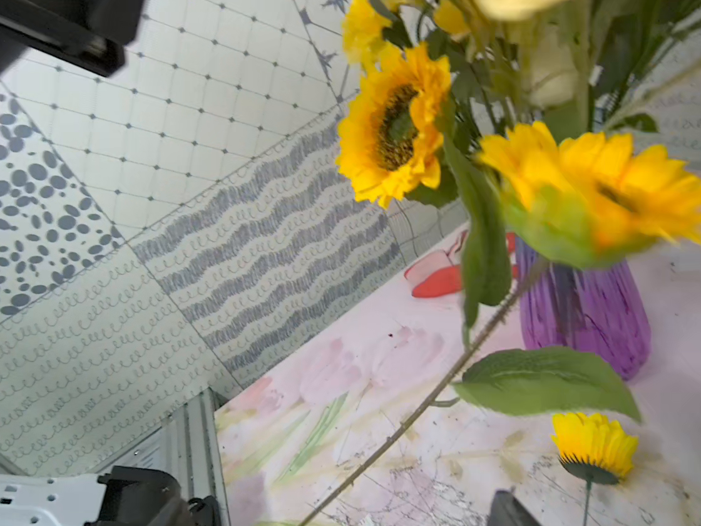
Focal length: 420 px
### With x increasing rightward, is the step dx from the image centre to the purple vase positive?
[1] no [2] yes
[2] yes

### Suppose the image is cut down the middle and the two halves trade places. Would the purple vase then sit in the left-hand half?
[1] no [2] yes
[2] yes

